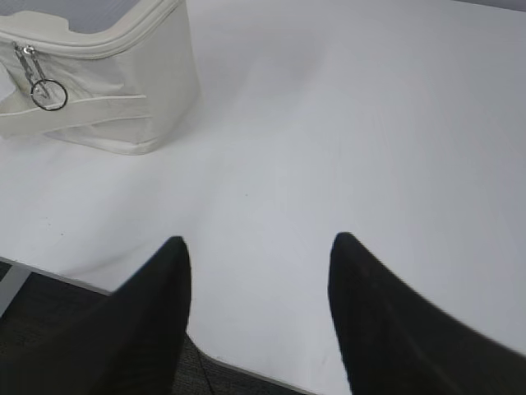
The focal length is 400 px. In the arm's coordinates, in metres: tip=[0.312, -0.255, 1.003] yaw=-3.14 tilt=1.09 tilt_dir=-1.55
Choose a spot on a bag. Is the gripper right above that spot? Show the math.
Bag: pixel (99, 78)
Spot straight below the gripper: below the picture
Error right in the picture ≈ -0.143 m
Error up in the picture ≈ 0.243 m
Picture right, in the arm's axes = (cos(yaw), sin(yaw)) = (cos(-3.14), sin(-3.14)) = (-1.000, -0.002)
Picture up, in the arm's axes = (-sin(yaw), cos(yaw)) = (0.002, -1.000)
Move = error right * picture right + error up * picture up = -0.143 * (-1.000, -0.002) + 0.243 * (0.002, -1.000) = (0.143, -0.243) m
New position = tip + move = (0.312, -0.255) + (0.143, -0.243) = (0.455, -0.498) m
Distance to move = sqrt(0.143^2 + (-0.243)^2) = 0.282 m
Lined up (within 0.02 m)? 0.282 >= 0.02, so no
